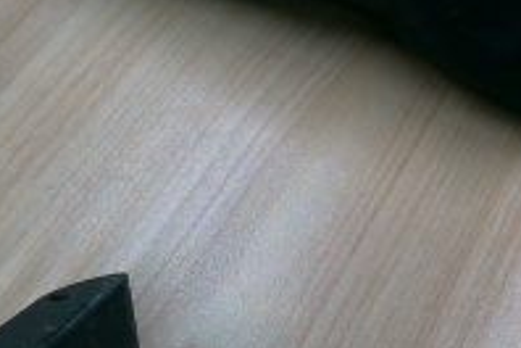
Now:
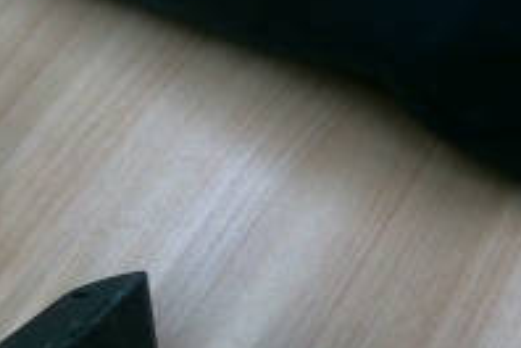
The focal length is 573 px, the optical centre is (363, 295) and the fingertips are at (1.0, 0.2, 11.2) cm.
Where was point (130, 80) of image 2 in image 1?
[118, 32]
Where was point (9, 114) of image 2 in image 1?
out of view
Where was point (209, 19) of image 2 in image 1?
out of view
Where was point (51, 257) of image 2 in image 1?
[34, 212]
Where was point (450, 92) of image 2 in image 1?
[471, 19]
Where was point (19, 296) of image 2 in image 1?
out of view
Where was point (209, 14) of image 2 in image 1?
out of view
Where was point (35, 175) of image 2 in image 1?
[15, 128]
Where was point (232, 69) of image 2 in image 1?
[228, 21]
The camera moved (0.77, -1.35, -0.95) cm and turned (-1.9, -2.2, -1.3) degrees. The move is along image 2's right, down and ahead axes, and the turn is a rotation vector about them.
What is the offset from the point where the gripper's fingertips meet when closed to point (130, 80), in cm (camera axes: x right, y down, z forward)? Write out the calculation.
Same point in image 1: (118, 32)
Lens distortion: small
Corrected for the turn = (118, 32) rotated by (1.9, 2.2, 1.3) degrees = (146, 8)
Parallax in y = 8 − 80 = -72 px
Pixels from centre = 8 − 295 = -287 px
Depth = (focal length × move down − pixels from centre × move ahead) ÷ parallax = (573 × (-1.35) − (-287) × (-0.95)) ÷ (-72) = (-773.55 − 272.65) ÷ (-72) = -1046.2 ÷ (-72) = 14.5 cm
Right of the camera = (x − centre x) × depth ÷ focal length = (130 − 363) × 14.5 ÷ 573 = -5.9 cm
Down from the camera = (y − centre y) × depth ÷ focal length = (80 − 295) × 14.5 ÷ 573 = -5.4 cm
From the fingertips = (right, down, depth) − fingertips = (-5.9, -5.4, 14.5) − (1.0, 0.2, 11.2) = (-6.9, -5.6, 3.3) cm
Would closing now pinch that exact spot? no
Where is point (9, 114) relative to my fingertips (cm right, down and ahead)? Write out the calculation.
Same point in image 1: out of view, so can't triangulate
Depth by eye ≈ 14.1 cm
Right of the camera = (x − centre x) × depth ÷ focal length = (9 − 363) × 14.1 ÷ 573 = -8.7 cm
Down from the camera = (y − centre y) × depth ÷ focal length = (114 − 295) × 14.1 ÷ 573 = -4.5 cm
From the fingertips = (right, down, depth) − fingertips = (-8.7, -4.5, 14.1) − (1.0, 0.2, 11.2) = (-9.7, -4.7, 2.9) cm
Would closing now pinch that exact spot? no
